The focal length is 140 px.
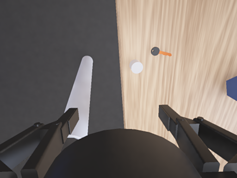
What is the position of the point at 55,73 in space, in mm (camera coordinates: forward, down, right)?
(1172, -135, -530)

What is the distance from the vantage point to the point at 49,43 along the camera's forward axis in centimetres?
106.2

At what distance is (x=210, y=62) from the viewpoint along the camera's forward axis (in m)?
0.355

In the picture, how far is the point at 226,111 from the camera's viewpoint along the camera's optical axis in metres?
0.443

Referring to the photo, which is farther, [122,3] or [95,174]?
[122,3]

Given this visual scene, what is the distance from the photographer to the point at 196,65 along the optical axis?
352 millimetres

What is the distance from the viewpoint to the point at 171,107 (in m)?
0.402

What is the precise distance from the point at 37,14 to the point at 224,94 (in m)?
1.170

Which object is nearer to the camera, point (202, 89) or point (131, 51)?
point (131, 51)

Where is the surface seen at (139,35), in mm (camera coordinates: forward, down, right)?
(299, -115, 46)

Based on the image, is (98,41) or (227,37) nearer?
(227,37)

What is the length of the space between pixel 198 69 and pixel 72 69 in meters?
1.021

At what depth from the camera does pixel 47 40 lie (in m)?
1.050

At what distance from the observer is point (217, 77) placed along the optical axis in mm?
379

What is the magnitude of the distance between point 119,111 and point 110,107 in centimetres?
11.4

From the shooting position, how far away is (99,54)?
1.154 m

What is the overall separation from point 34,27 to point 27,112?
2.527 feet
